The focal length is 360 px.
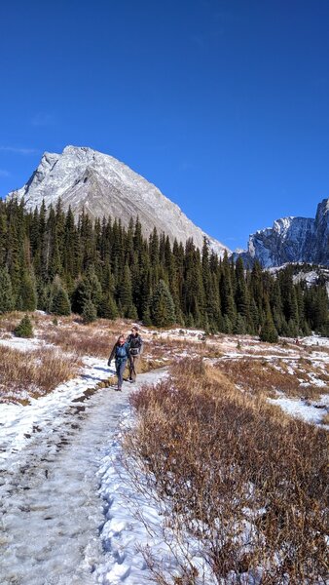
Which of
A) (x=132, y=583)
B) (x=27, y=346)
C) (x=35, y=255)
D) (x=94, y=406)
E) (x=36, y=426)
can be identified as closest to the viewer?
(x=132, y=583)

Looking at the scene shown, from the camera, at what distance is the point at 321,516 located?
12.7ft

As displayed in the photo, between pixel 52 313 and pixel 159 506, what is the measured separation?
47344mm

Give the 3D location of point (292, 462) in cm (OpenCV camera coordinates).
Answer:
(186, 247, 525)

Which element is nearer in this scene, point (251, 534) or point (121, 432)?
point (251, 534)

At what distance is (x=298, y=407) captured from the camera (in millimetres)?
18625

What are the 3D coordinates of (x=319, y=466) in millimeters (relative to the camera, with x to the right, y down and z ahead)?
(2264, 2533, 5273)

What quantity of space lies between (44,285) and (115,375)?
165 ft

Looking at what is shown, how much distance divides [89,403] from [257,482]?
7.07 m

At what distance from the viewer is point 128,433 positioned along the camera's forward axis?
23.0ft

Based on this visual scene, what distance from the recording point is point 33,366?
42.4 ft

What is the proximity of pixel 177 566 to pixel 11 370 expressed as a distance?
9.54m

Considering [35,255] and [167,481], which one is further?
[35,255]

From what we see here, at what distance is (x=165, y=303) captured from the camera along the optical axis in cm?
5684

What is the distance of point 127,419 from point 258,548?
6.00 meters

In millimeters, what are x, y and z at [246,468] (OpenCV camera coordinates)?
(1156, 2469, 5082)

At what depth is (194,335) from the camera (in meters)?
49.4

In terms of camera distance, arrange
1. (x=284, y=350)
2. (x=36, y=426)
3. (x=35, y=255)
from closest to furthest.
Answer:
(x=36, y=426) < (x=284, y=350) < (x=35, y=255)

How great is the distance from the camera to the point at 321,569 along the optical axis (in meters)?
3.09

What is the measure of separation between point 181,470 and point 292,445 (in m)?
2.13

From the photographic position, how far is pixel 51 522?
4266 mm

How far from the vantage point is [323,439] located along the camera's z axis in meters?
8.00
